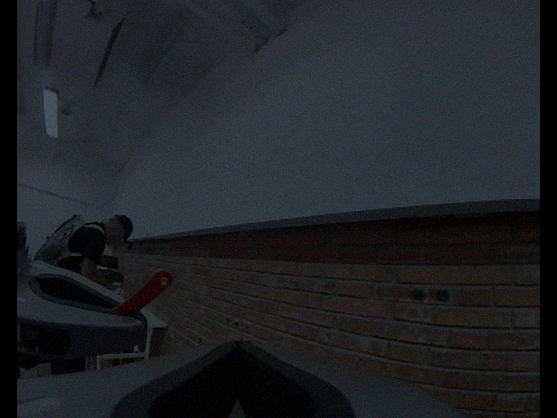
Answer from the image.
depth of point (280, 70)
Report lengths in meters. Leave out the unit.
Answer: 1.01
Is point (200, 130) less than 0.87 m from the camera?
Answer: No.
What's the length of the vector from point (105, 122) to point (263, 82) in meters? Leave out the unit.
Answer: 2.64
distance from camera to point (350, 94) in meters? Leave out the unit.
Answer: 0.70
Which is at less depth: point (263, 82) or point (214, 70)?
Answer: point (263, 82)
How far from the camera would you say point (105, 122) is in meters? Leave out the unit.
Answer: 2.17
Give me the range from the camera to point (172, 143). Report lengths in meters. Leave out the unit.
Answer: 1.68
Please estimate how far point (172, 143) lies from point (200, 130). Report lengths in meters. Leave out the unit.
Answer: 0.51
